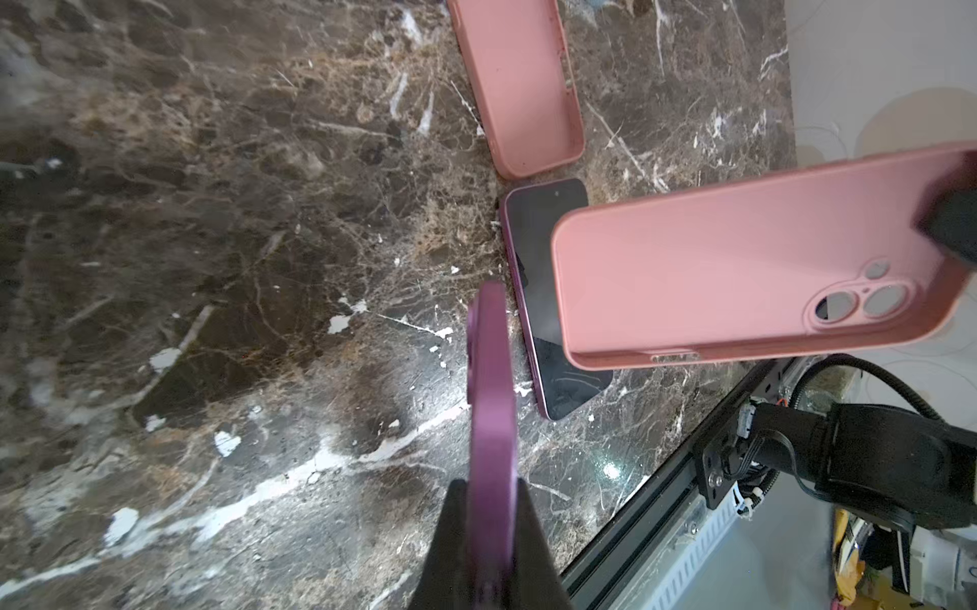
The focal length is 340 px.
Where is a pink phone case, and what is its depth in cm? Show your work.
Position in the image: (697, 276)
Endpoints: (759, 179), (788, 355)
Span in the image = sqrt((788 - 759)^2 + (355 - 179)^2) = 178 px
Actual span: about 7.6 cm
Distance = focal length * actual span / span in the image = 340 * 7.6 / 178 = 14.5 cm
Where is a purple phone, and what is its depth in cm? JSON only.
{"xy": [493, 458], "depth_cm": 5.4}
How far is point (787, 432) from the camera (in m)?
0.338
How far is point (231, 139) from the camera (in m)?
0.141
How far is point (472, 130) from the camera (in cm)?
20.0
